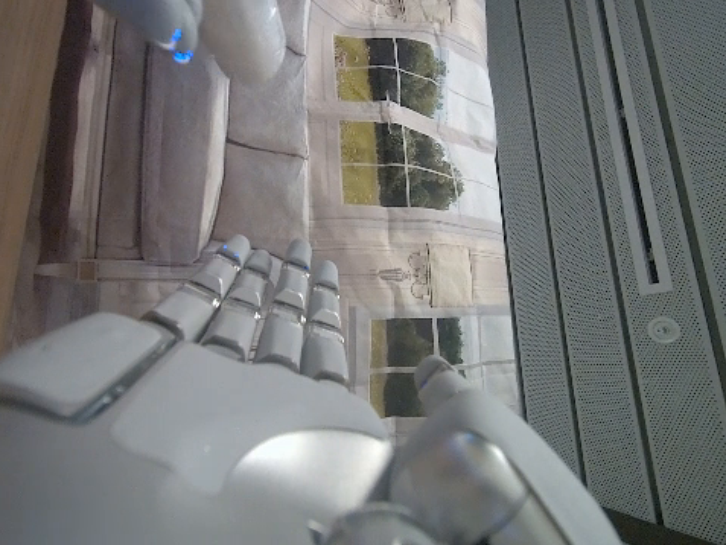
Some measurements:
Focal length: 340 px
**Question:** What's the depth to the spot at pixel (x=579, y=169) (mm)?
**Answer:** ~1385 millimetres

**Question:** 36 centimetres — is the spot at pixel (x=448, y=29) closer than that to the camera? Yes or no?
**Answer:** No

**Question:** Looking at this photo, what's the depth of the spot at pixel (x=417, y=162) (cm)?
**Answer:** ~68.5 centimetres

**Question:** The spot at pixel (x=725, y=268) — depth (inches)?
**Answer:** ~41.5 inches

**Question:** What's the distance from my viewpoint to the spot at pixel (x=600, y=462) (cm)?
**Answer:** ~122.5 centimetres

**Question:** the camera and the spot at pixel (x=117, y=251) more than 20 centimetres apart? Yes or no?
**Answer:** Yes

